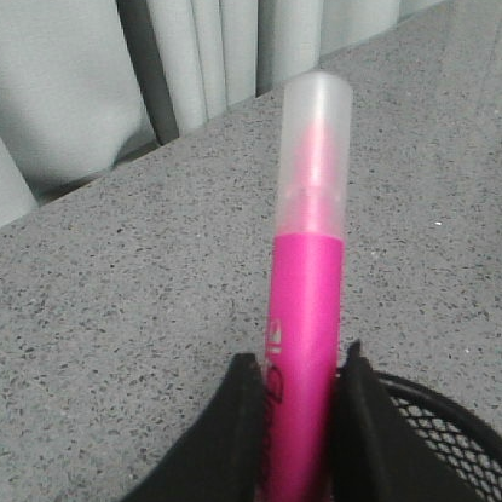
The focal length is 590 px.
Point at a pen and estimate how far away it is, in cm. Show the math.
Position in the image: (304, 315)
Edge pixels: (269, 306), (340, 310)
Span in pixels = sqrt((340 - 269)**2 + (310 - 306)**2) = 71 px
Actual span ~ 1.4 cm
Distance from the camera = focal length * actual span / span in pixels = 590 * 1.4 / 71 = 11.6 cm
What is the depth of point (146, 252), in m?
0.311
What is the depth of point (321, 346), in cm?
11.2
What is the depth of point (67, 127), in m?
0.361
